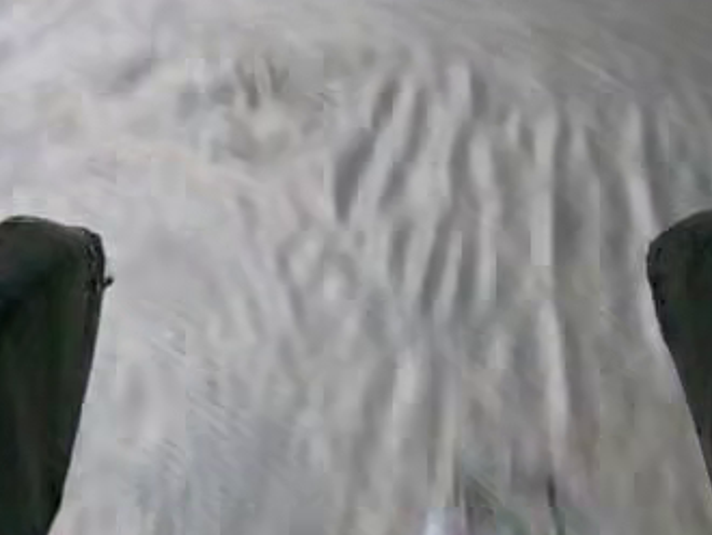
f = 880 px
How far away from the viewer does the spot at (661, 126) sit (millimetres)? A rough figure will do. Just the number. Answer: 730
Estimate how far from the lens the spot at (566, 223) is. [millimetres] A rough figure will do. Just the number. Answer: 581
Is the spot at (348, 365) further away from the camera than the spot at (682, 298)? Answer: yes
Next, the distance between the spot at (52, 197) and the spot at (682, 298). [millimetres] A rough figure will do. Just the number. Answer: 456
